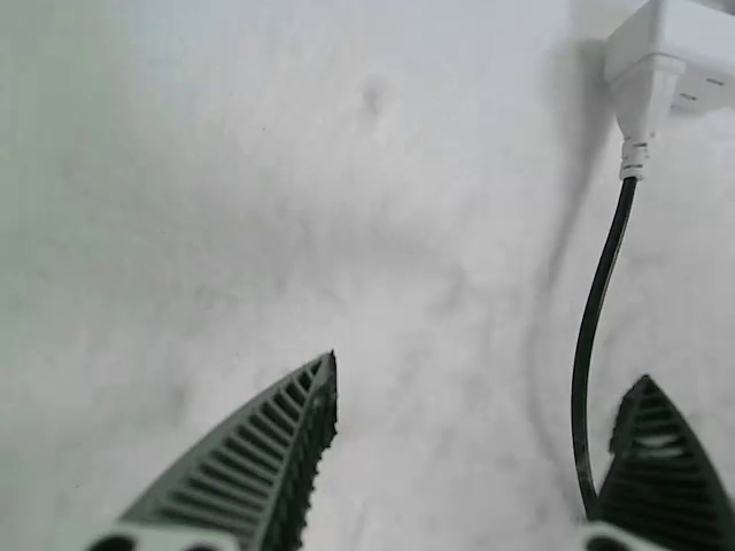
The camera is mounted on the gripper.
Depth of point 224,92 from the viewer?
6.9 in
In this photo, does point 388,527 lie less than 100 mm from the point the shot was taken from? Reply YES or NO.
NO
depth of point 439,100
7.3 in
